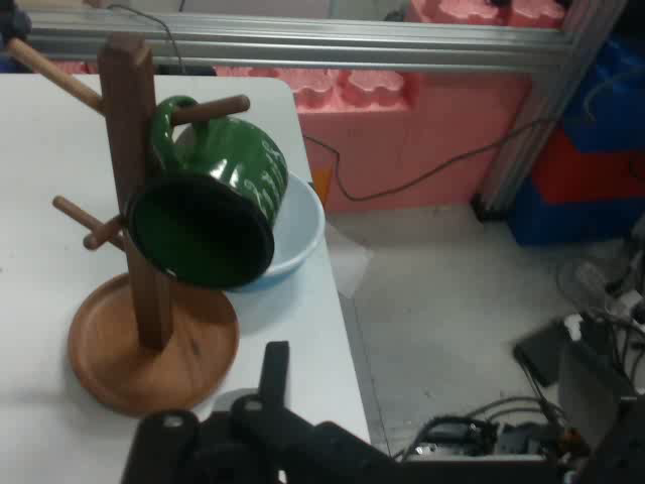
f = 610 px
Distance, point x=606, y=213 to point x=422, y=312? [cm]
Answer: 51 centimeters
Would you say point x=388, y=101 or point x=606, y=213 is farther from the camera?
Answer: point x=606, y=213
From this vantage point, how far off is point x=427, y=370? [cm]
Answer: 125 centimeters
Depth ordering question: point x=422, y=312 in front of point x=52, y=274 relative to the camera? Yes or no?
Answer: no
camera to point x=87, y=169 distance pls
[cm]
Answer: 69 centimeters
